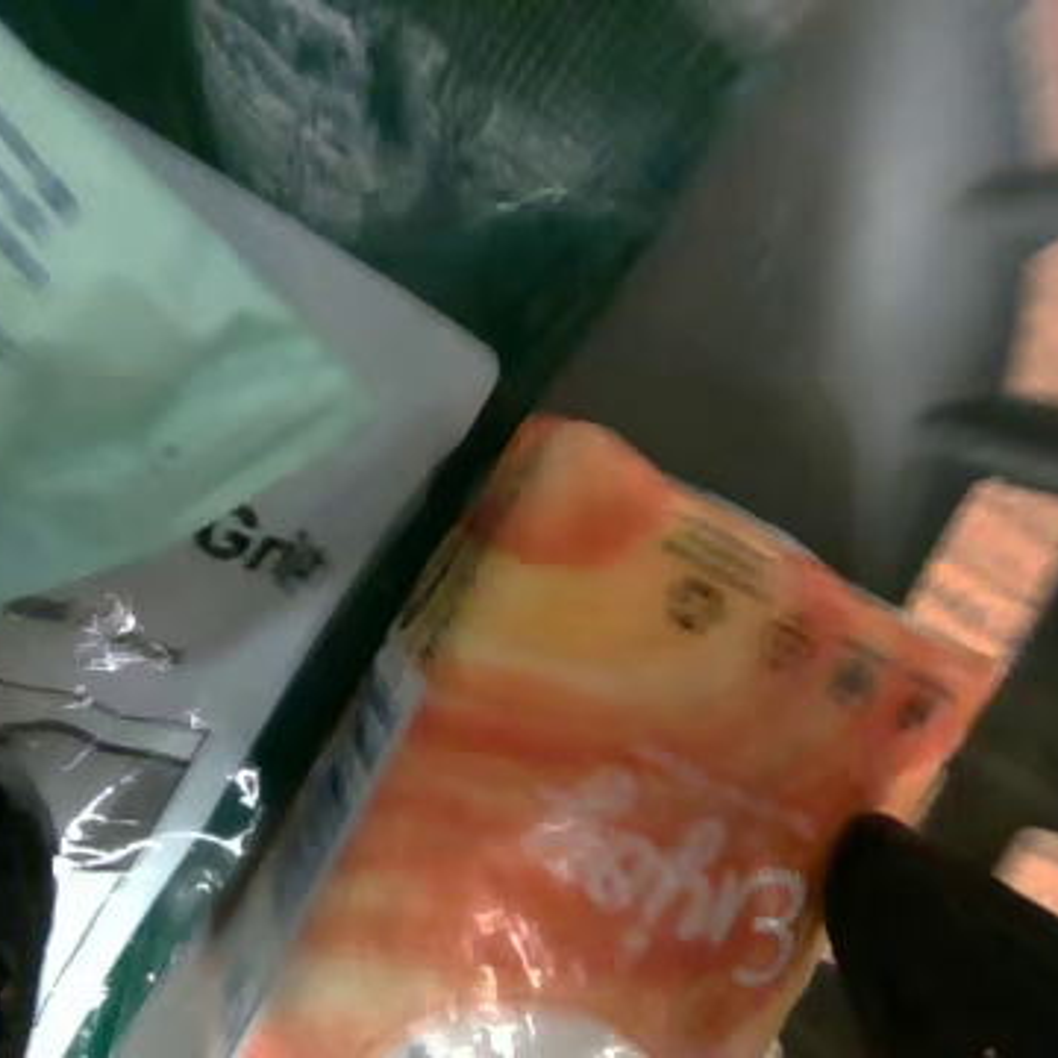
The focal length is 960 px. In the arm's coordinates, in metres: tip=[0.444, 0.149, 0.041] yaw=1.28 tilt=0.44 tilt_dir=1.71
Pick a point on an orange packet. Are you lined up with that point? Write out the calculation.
Orange packet: pixel (665, 794)
Where the gripper would land: (423, 867)
Offset right in the picture ≈ 0.017 m
Offset up in the picture ≈ 0.012 m
Picture right, in the arm's axes = (cos(yaw), sin(yaw)) = (cos(1.28), sin(1.28)) = (0.287, 0.958)
Picture up, in the arm's axes = (-sin(yaw), cos(yaw)) = (-0.958, 0.287)
Move = offset right × picture right + offset up × picture up = 0.017 × (0.287, 0.958) + 0.012 × (-0.958, 0.287) = (-0.007, 0.020) m
Target = tip + move = (0.444, 0.149) + (-0.007, 0.020) = (0.437, 0.169) m
Length of the move = √((-0.007)² + 0.020²) = 0.021 m
Lined up (within 0.02 m)? 0.021 ≥ 0.02, so no
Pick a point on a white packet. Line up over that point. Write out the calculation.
White packet: pixel (221, 589)
Where the gripper would land: (423, 867)
Offset right in the picture ≈ -0.017 m
Offset up in the picture ≈ 0.029 m
Picture right, in the arm's axes = (cos(yaw), sin(yaw)) = (cos(1.28), sin(1.28)) = (0.287, 0.958)
Picture up, in the arm's axes = (-sin(yaw), cos(yaw)) = (-0.958, 0.287)
Move = offset right × picture right + offset up × picture up = -0.017 × (0.287, 0.958) + 0.029 × (-0.958, 0.287) = (-0.033, -0.008) m
Target = tip + move = (0.444, 0.149) + (-0.033, -0.008) = (0.411, 0.141) m
Length of the move = √((-0.033)² + (-0.008)²) = 0.034 m
Already lined up (within 0.02 m)? 0.034 ≥ 0.02, so no
